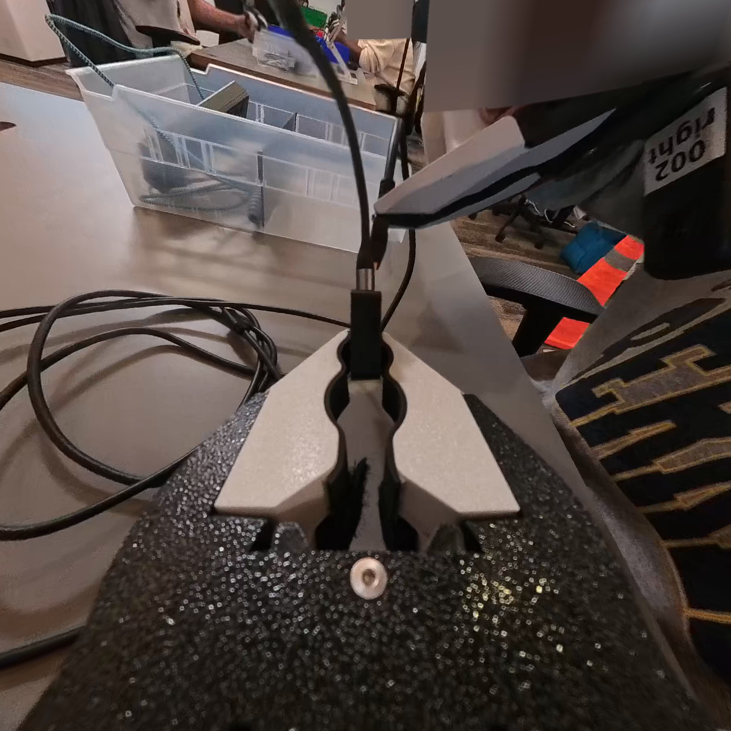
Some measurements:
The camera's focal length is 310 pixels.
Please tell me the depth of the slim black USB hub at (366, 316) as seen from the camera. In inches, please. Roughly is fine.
4 in.
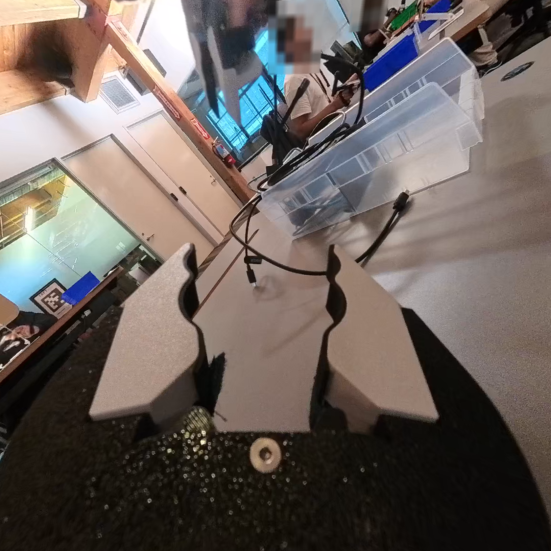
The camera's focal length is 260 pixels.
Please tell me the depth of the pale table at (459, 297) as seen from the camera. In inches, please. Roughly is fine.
7 in.
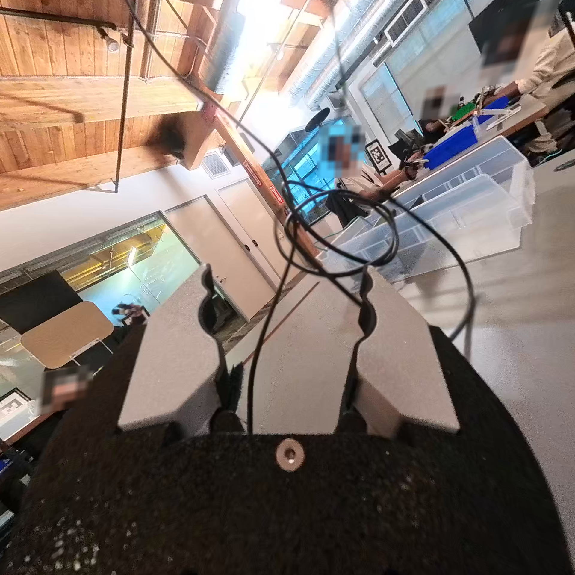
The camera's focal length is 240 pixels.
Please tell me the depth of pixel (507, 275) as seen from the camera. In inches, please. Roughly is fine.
10 in.
